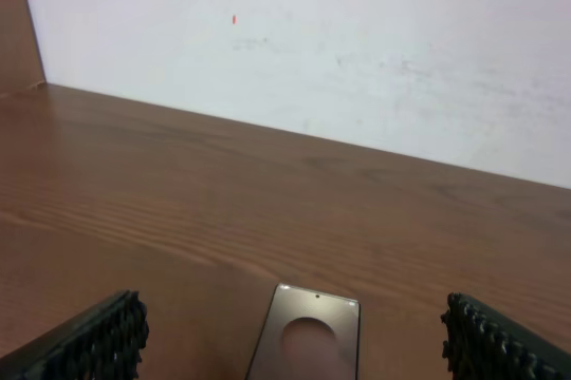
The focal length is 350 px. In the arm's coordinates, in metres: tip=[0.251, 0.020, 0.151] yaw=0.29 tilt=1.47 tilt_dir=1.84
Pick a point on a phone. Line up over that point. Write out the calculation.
Phone: pixel (309, 337)
Where the gripper would land: below the picture
Offset right in the picture ≈ 0.033 m
Offset up in the picture ≈ 0.108 m
Picture right, in the arm's axes = (cos(yaw), sin(yaw)) = (cos(0.29), sin(0.29)) = (0.958, 0.286)
Picture up, in the arm's axes = (-sin(yaw), cos(yaw)) = (-0.286, 0.958)
Move = offset right × picture right + offset up × picture up = 0.033 × (0.958, 0.286) + 0.108 × (-0.286, 0.958) = (0.001, 0.113) m
Goal = tip + move = (0.251, 0.020) + (0.001, 0.113) = (0.252, 0.133) m
Length of the move = √(0.001² + 0.113²) = 0.113 m
Lined up already (within 0.02 m)? 0.113 ≥ 0.02, so no
